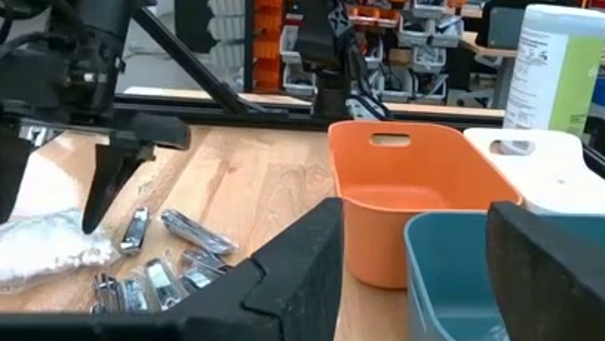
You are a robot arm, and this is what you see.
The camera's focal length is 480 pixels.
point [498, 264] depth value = 0.093 m.
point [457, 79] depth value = 2.399 m.
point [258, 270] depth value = 0.072 m.
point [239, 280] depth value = 0.070 m.
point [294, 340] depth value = 0.066 m.
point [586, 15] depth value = 0.548 m.
